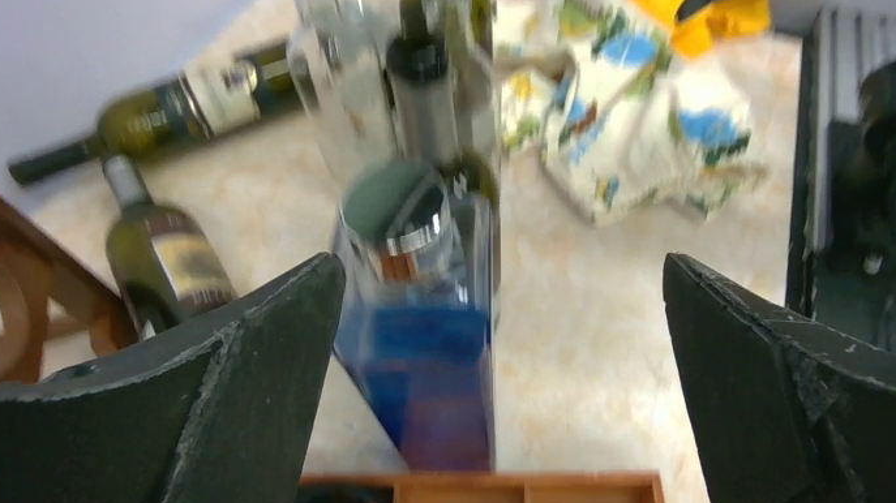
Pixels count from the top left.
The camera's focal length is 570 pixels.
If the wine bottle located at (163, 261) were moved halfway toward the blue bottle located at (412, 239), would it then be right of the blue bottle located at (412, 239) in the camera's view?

No.

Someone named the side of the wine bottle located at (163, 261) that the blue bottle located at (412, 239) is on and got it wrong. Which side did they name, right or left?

Left.

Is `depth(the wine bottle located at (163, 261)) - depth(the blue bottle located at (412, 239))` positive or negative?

Positive.

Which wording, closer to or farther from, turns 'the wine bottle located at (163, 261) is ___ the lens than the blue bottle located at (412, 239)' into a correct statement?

Farther from.

